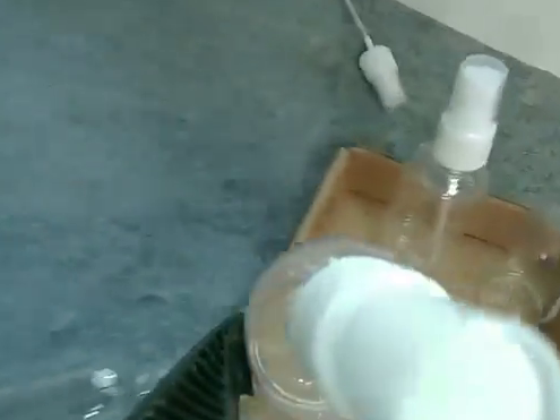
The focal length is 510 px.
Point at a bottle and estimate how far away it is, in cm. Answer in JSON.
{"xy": [444, 181], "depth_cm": 22.6}
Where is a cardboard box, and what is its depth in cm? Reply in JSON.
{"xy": [355, 193], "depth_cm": 32.0}
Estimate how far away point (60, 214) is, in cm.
30.0
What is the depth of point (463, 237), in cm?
31.4
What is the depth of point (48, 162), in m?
0.314
